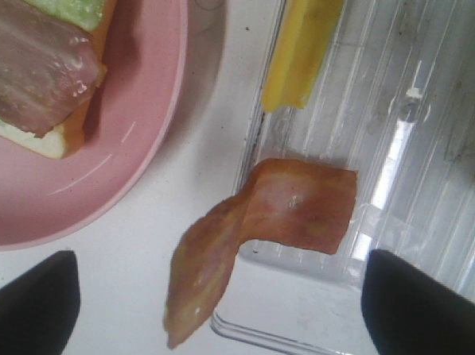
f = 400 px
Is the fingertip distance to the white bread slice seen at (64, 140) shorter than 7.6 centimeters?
No.
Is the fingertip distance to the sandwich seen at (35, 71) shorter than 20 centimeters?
Yes.
